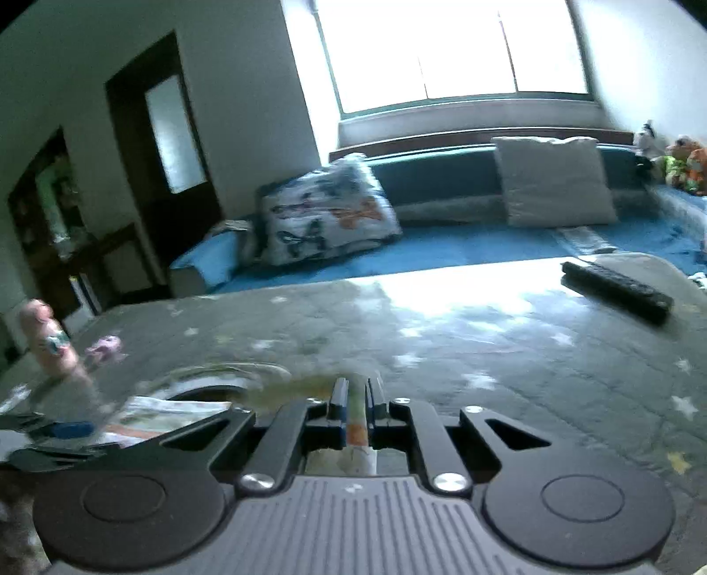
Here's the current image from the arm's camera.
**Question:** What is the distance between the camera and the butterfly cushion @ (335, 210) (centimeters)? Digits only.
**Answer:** 149.9

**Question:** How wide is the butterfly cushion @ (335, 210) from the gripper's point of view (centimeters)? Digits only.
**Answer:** 61.0

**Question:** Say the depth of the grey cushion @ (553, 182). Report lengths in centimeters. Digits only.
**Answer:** 128.8

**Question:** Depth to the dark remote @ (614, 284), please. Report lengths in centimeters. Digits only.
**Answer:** 29.0

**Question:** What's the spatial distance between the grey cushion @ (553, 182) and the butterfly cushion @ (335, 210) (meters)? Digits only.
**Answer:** 1.077

